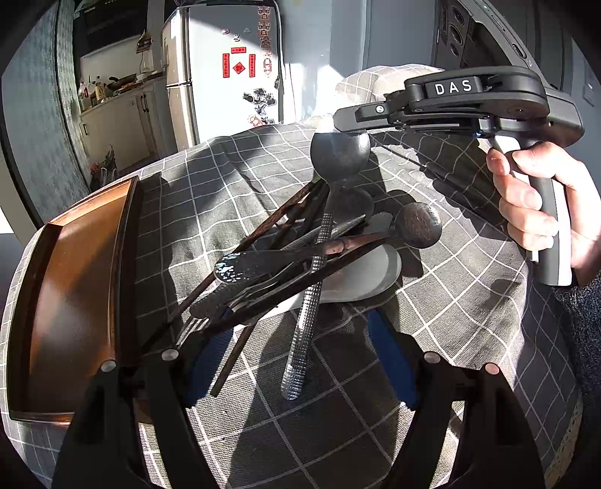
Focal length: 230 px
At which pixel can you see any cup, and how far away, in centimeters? No cup in view, so I can't say.
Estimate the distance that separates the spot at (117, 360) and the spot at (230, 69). 88.9 centimeters
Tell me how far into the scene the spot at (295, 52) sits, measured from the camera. 65.7 centimeters
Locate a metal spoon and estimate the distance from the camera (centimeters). (340, 154), 16.3 centimeters
